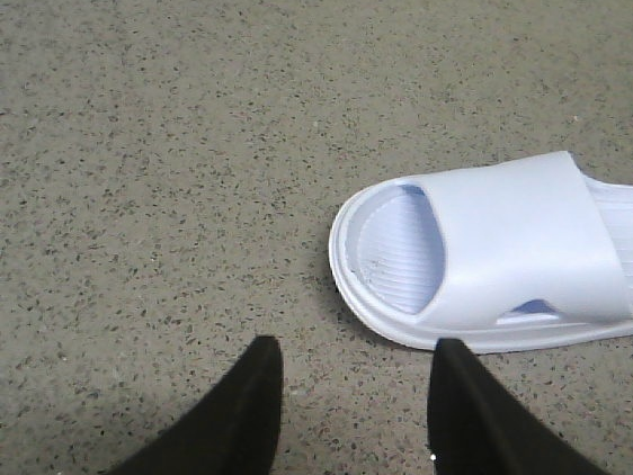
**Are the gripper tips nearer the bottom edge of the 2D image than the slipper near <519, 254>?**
Yes.

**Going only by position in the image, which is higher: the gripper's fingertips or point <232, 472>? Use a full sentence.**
In the image, the gripper's fingertips appear higher than point <232, 472>.

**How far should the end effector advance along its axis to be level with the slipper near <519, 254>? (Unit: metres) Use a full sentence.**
Looking down the gripper's axis, the fingertips are behind the slipper near <519, 254> by 0.127 metres.

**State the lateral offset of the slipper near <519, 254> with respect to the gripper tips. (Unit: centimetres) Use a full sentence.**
Laterally, the slipper near <519, 254> lies away from the gripper tips by 7.2 centimetres right.

